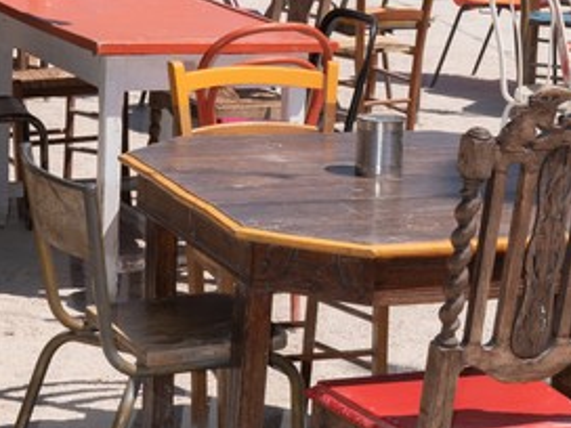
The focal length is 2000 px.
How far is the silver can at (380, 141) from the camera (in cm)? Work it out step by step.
Edges: (380, 111), (380, 178)
Actual size ≈ 16.2 cm
Size in the image = 178 − 111 = 67 px
Depth = focal length × actual size ÷ size in the image = 2000 × 16.2 ÷ 67 = 483.6 cm
